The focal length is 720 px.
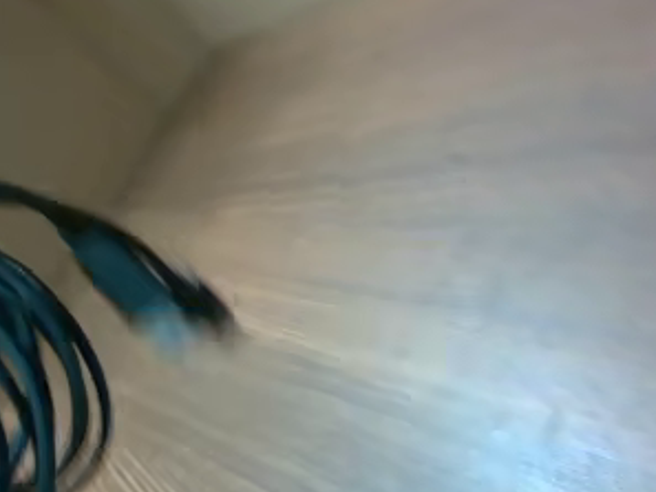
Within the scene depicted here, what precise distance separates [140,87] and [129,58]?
39 mm

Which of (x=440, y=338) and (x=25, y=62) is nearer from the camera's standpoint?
(x=440, y=338)

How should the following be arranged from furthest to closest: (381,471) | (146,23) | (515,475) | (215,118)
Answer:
(146,23)
(215,118)
(381,471)
(515,475)

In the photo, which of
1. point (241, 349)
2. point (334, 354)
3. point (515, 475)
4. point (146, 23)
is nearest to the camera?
point (515, 475)

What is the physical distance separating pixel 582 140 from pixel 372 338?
6.02 inches

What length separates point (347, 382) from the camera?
415 millimetres

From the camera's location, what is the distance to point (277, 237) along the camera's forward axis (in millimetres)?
566

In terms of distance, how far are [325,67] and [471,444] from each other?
17.50 inches

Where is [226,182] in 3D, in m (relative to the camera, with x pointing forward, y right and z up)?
(0.694, -0.100, 0.062)

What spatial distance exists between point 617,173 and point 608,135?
0.097 ft

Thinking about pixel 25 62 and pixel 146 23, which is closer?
pixel 25 62

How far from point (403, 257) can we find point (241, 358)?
13.5 centimetres

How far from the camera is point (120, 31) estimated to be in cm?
90.4

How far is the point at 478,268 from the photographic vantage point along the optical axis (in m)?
0.403

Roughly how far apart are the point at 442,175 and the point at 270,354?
15.9 centimetres

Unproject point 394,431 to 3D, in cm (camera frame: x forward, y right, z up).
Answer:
(37.1, 3.2, -9.4)

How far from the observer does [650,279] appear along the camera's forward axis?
0.333 meters

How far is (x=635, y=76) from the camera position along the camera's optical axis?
414mm

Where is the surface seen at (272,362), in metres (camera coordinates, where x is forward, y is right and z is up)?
(0.473, -0.038, -0.077)

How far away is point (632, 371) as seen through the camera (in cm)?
31.2

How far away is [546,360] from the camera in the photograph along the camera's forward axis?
340 millimetres

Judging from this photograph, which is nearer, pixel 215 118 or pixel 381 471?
pixel 381 471

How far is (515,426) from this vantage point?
12.93 inches
